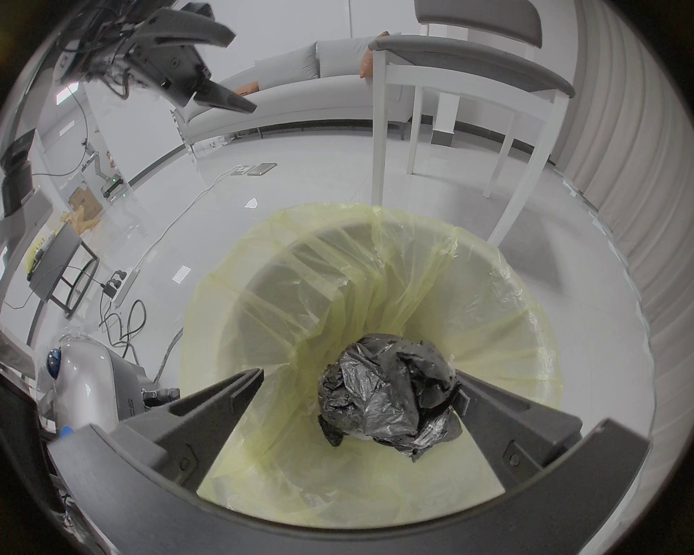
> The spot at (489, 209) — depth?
557 mm
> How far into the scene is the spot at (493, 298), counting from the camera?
124 mm
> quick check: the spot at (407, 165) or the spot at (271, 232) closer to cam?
The spot at (271, 232)
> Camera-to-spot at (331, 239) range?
159 mm
